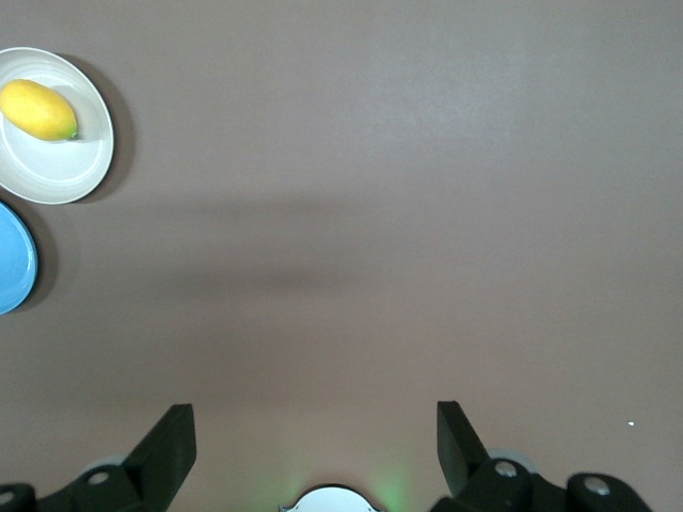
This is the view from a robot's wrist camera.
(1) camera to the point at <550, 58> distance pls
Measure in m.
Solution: Roughly 0.518 meters.
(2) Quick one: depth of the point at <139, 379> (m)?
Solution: Close to 0.657 meters.
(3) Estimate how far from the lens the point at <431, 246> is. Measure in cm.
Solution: Maybe 58.5 centimeters.
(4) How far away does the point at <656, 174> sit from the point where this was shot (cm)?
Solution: Close to 54.7 centimeters.
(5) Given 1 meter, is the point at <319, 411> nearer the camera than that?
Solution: Yep.
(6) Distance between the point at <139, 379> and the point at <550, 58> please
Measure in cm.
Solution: 75.3 centimeters or so.
